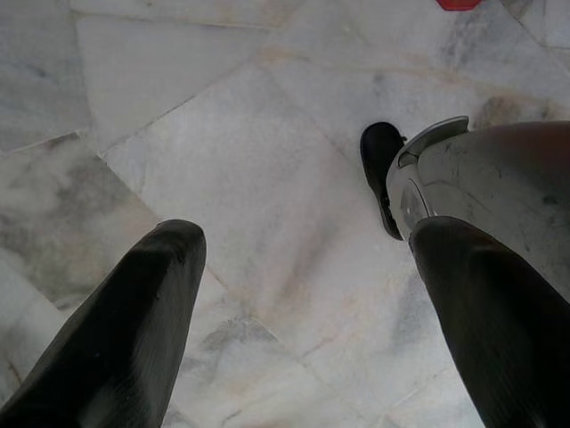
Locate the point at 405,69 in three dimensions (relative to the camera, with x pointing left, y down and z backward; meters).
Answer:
(-0.179, -0.228, -0.558)

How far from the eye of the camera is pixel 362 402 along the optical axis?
0.68 meters

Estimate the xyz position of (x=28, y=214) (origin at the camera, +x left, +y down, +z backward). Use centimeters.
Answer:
(49.0, -0.5, -67.0)

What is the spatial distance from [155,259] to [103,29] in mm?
664

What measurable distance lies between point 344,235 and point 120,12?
1.702ft

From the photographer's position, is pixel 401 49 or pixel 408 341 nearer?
pixel 401 49

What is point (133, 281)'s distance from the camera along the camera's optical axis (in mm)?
67

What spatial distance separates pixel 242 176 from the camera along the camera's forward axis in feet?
2.01

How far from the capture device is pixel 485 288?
2.74 inches

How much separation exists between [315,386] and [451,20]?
0.66m

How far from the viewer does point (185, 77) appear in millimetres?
589

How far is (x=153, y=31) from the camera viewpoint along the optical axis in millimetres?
580

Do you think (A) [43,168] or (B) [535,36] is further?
(A) [43,168]

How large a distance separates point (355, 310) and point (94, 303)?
61.9 cm

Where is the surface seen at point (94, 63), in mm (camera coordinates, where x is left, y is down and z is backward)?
(328, -257, -598)

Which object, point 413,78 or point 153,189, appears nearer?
point 413,78

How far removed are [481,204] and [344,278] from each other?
49.7 centimetres

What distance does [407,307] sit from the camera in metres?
0.63

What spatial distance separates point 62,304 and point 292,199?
0.50 m

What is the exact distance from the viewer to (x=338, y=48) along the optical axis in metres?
0.56

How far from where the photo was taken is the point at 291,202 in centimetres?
61.6
